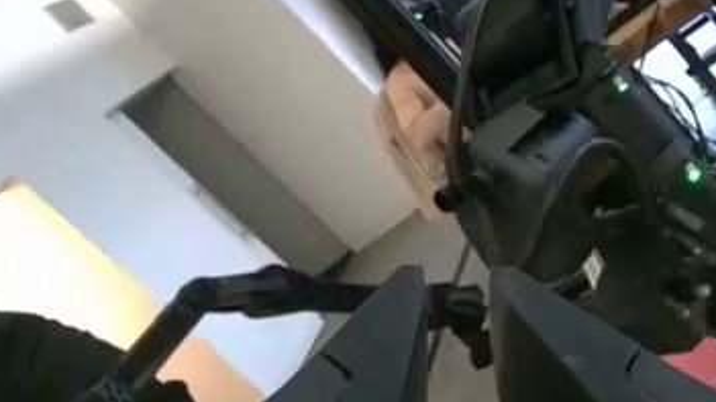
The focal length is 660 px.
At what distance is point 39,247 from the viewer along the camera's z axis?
12.709ft

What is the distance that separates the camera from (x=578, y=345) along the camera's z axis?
76mm

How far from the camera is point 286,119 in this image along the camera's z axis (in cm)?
510.5

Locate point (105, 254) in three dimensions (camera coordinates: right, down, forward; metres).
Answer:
(-1.506, 0.316, 4.119)

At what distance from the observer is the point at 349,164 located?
5091 mm

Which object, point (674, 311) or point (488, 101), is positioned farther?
point (488, 101)

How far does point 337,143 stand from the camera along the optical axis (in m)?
5.05

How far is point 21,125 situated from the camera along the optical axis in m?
4.18

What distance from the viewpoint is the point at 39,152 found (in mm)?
4167

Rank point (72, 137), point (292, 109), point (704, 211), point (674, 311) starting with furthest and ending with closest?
point (292, 109) > point (72, 137) > point (704, 211) > point (674, 311)

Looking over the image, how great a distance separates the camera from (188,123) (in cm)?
525.1

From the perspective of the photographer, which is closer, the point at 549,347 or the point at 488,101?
the point at 549,347

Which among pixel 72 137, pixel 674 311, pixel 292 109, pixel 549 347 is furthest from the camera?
pixel 292 109

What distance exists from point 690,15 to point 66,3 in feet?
14.76

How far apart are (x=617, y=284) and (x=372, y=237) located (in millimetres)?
5062

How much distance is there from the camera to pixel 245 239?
15.926ft

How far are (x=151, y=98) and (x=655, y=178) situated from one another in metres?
5.20

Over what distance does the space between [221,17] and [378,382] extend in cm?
509.8

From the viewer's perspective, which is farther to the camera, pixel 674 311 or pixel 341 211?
pixel 341 211

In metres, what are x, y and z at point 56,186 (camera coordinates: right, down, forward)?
(-1.806, -0.088, 4.137)

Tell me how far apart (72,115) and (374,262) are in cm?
228.8

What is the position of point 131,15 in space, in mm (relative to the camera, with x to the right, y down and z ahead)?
(-1723, -1424, 5186)
